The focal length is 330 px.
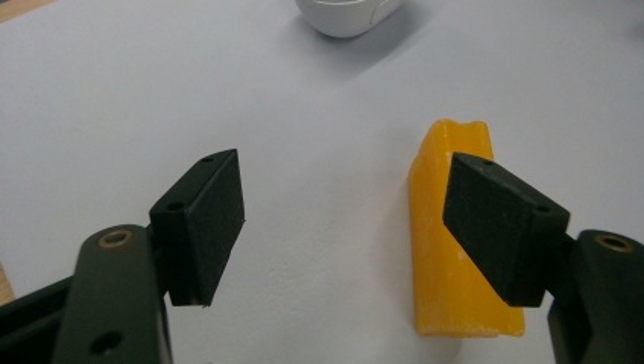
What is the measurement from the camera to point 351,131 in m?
0.26

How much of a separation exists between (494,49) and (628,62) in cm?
12.1

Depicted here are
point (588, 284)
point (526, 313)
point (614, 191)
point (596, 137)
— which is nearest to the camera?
point (588, 284)

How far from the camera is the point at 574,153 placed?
0.828 ft

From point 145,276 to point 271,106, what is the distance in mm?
219

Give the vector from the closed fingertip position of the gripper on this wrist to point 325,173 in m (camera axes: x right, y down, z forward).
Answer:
(-0.002, -0.002, 0.132)

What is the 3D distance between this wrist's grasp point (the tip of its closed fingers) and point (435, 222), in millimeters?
86

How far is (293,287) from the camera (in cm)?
20.4

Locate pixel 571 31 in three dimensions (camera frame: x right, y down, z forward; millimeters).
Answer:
(239, -145, 313)

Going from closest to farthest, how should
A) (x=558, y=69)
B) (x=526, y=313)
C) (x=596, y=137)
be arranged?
(x=526, y=313) → (x=596, y=137) → (x=558, y=69)

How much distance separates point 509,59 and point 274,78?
210 mm

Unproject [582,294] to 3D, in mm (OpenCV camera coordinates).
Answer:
(49, 21, 61)

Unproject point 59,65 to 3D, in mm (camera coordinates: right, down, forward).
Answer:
(-225, -100, 280)

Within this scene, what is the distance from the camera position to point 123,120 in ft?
0.84

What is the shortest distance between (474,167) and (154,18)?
33.1 cm

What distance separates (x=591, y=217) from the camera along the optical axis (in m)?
0.23

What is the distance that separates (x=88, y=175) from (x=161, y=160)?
51 millimetres

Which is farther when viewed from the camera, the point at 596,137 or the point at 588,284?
the point at 596,137

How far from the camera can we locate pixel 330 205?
0.751 feet

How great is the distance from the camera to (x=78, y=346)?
0.158ft

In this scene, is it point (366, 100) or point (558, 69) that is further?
point (558, 69)

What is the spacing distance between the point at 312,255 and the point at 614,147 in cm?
25.0

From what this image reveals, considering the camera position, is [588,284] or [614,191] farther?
[614,191]

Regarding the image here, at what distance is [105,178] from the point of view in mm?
235

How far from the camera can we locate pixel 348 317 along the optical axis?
7.74 inches

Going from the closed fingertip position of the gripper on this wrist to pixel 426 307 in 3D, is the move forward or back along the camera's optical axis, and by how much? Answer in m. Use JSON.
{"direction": "forward", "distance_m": 0.068}

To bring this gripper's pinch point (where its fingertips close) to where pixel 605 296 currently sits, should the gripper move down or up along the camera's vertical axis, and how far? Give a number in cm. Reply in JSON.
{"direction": "down", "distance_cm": 2.5}
